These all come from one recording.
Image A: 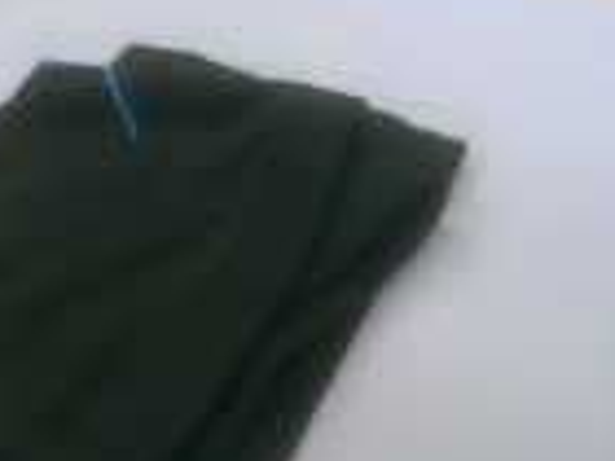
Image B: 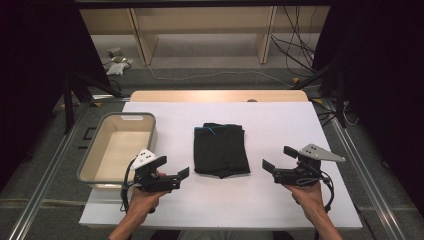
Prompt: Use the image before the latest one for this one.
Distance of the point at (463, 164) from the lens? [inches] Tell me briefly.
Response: The point at (463, 164) sits about 14.0 inches away.

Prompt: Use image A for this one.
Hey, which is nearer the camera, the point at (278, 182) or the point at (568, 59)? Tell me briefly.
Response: I'd say the point at (278, 182).

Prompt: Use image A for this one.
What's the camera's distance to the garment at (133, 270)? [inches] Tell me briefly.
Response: That's 11.7 inches.

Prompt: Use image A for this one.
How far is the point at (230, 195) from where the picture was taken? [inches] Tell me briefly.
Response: I'd say 12.5 inches.

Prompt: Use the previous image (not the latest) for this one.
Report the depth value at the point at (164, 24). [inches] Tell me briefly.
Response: About 18.3 inches.

